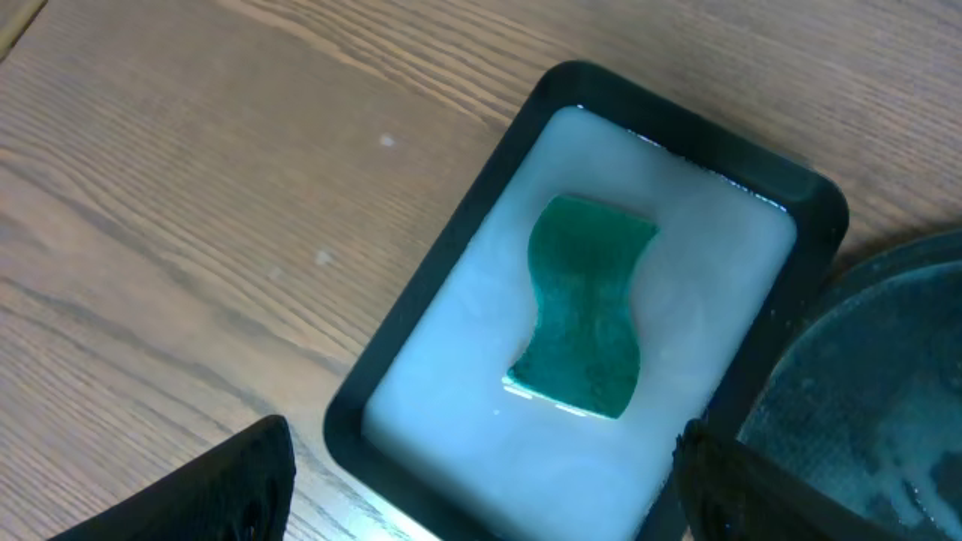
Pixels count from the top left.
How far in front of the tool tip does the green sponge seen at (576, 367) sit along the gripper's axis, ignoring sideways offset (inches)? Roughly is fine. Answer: Around 6 in forward.
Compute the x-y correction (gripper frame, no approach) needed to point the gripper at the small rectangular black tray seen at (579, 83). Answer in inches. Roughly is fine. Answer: The alignment correction needed for the small rectangular black tray seen at (579, 83) in the gripper's own frame is 2 in to the right and 2 in up.
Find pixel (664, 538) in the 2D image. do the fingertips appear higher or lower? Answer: In the 2D image, the fingertips appear higher than pixel (664, 538).
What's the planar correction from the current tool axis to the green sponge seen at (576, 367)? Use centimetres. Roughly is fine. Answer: The alignment correction needed for the green sponge seen at (576, 367) in the gripper's own frame is 5 cm to the right and 9 cm down.
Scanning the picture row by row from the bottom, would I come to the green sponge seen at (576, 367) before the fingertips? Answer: No.
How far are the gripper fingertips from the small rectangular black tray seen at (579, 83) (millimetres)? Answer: About 256 mm from the small rectangular black tray seen at (579, 83).
